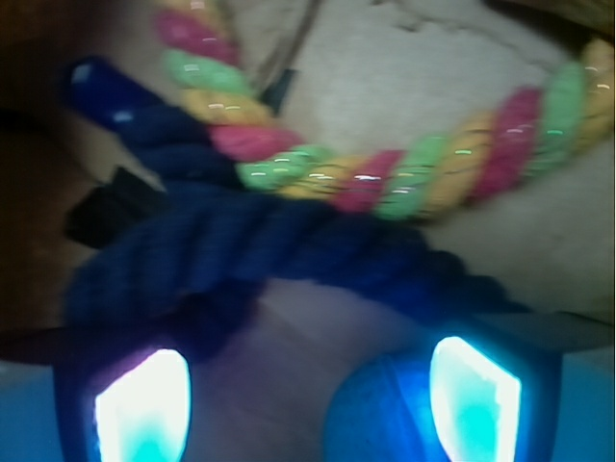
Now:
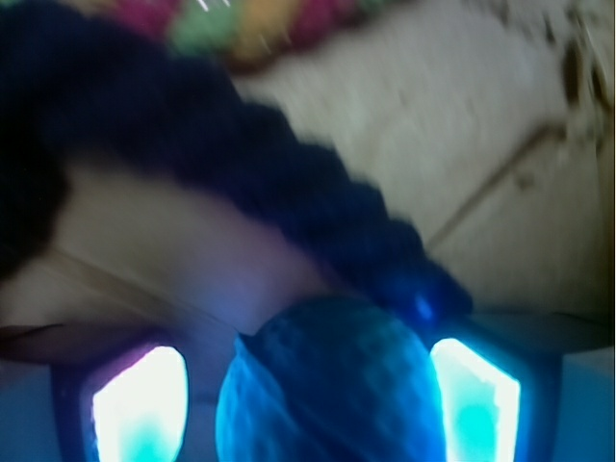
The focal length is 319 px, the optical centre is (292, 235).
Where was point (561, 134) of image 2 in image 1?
out of view
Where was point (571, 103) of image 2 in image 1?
out of view
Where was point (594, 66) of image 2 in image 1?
out of view
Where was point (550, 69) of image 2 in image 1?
out of view
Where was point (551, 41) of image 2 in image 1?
out of view
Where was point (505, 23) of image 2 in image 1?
out of view
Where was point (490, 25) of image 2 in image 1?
out of view
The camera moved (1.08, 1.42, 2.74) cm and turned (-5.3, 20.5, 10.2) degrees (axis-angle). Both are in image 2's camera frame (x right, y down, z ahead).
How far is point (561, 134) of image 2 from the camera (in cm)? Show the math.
Match in image 1: out of view, so can't triangulate
Estimated depth ≈ 6.3 cm
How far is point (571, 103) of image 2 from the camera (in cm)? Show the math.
Match in image 1: out of view, so can't triangulate
Estimated depth ≈ 6.2 cm
